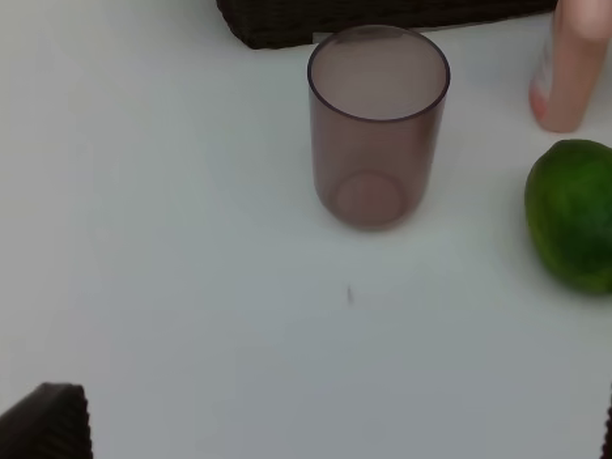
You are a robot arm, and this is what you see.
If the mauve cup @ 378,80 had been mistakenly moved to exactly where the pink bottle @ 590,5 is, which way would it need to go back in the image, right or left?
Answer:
Left.
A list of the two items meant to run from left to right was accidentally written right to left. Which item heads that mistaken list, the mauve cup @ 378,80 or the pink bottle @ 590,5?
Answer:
The pink bottle.
